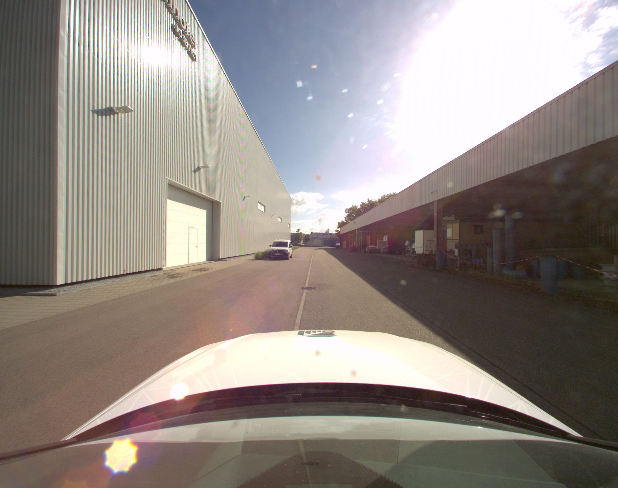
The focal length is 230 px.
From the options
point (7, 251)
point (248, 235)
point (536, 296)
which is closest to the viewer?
point (536, 296)

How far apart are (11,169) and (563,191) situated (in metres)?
24.4

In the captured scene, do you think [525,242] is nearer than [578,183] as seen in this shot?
Yes

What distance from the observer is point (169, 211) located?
12430 mm

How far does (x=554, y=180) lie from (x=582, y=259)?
7009mm

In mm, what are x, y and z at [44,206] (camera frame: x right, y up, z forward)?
(-7518, 987, 6468)

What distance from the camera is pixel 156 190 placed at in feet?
34.2

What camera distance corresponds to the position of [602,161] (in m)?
10.4

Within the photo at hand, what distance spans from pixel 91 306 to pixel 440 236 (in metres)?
15.3

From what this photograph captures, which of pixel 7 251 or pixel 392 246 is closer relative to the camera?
pixel 7 251

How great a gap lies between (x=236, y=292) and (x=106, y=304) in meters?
2.96

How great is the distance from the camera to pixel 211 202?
1738 centimetres

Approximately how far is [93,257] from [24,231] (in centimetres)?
160

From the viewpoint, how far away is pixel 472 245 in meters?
12.4

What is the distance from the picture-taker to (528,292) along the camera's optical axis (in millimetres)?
6559

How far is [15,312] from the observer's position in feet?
14.8

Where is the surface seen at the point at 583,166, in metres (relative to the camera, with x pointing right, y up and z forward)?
(13.04, 3.61, 11.15)

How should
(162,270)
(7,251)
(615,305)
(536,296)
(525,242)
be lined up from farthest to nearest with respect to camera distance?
(525,242)
(162,270)
(7,251)
(536,296)
(615,305)

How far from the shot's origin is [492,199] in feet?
62.9

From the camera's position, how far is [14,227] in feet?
21.4

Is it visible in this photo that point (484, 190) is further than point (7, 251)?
Yes

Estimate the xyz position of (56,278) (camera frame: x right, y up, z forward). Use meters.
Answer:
(-7.18, -1.00, 6.46)

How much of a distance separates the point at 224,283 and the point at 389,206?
18043 millimetres
